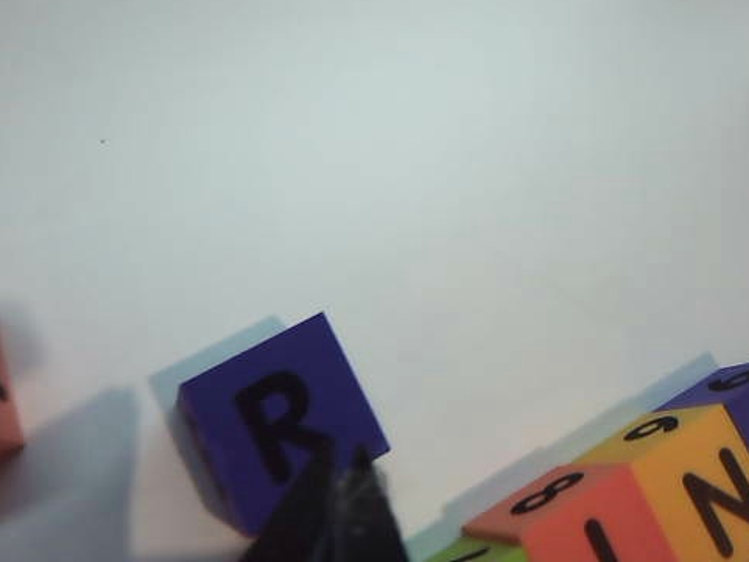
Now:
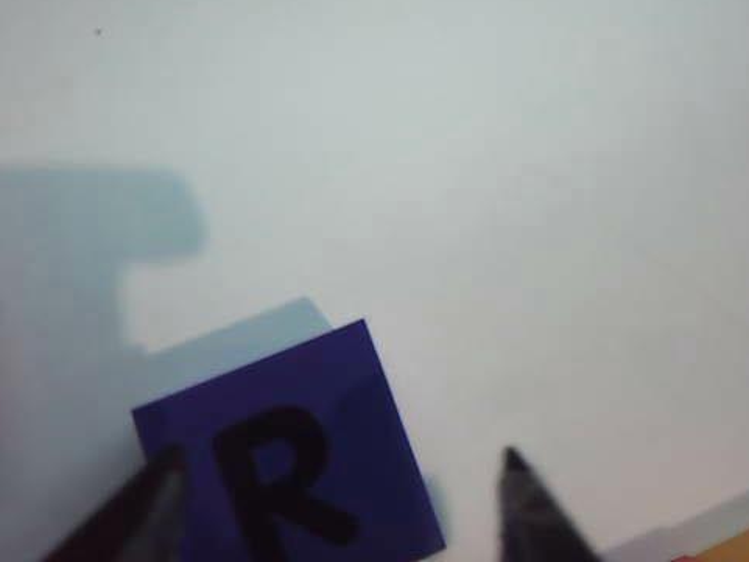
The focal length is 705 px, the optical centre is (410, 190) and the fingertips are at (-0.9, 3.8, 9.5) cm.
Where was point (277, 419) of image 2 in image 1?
[275, 380]
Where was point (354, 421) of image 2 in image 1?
[324, 375]
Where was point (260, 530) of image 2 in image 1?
[272, 450]
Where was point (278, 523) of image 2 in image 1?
[282, 445]
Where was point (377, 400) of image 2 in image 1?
[337, 361]
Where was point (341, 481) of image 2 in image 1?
[320, 415]
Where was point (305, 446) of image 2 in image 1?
[295, 395]
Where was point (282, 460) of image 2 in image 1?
[281, 405]
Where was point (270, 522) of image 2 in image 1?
[277, 445]
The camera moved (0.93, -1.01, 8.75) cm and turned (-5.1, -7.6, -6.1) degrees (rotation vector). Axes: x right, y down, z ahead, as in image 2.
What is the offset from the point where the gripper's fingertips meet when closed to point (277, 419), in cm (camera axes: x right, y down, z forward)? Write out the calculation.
In image 1: (275, 380)
Lens distortion: small
Corrected for the turn = (275, 380) rotated by (5.1, 7.6, 6.1) degrees = (356, 302)
Shift in y = 302 - 419 = -117 px
Pixels from centre = 302 - 190 = 112 px
Depth = (focal length · move down - pixels from centre · move ahead) / shift = (705 · (-1.01) - 112 · 8.75) / (-117) = (-712.05 - 980) / (-117) = -1692.05 / (-117) = 14.5 cm
Right of the camera = (x - centre x) · depth / focal length = (277 - 410) · 14.5 / 705 = -2.7 cm
Down from the camera = (y - centre y) · depth / focal length = (419 - 190) · 14.5 / 705 = 4.7 cm
From the fingertips = (right, down, depth) - fingertips = (-2.7, 4.7, 14.5) - (-0.9, 3.8, 9.5) = (-1.8, 0.9, 5.0) cm
Between the fingers? no
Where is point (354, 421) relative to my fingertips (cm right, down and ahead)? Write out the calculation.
In image 1: (324, 375)
Lens distortion: small
Corrected for the turn = (324, 375) rotated by (5.1, 7.6, 6.1) degrees = (403, 303)
Shift in y = 303 - 421 = -118 px
Pixels from centre = 303 - 190 = 113 px
Depth = (focal length · move down - pixels from centre · move ahead) / shift = (705 · (-1.01) - 113 · 8.75) / (-118) = (-712.05 - 988.75) / (-118) = -1700.8 / (-118) = 14.4 cm
Right of the camera = (x - centre x) · depth / focal length = (354 - 410) · 14.4 / 705 = -1.1 cm
Down from the camera = (y - centre y) · depth / focal length = (421 - 190) · 14.4 / 705 = 4.7 cm
From the fingertips = (right, down, depth) - fingertips = (-1.1, 4.7, 14.4) - (-0.9, 3.8, 9.5) = (-0.2, 0.9, 4.9) cm
Between the fingers? no
